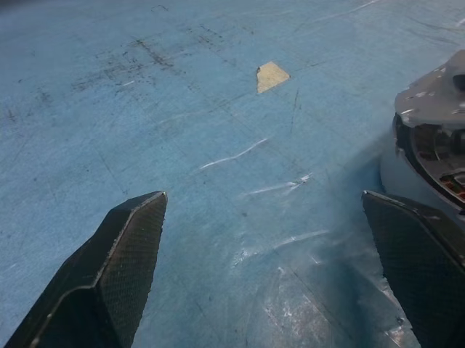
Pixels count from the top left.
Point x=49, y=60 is 0 millimetres above the table.
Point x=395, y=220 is 36 millimetres above the table.
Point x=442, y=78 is 45 millimetres above the table.
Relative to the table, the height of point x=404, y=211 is 41 millimetres.
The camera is 111 millimetres above the table.
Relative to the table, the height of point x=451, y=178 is 33 millimetres.
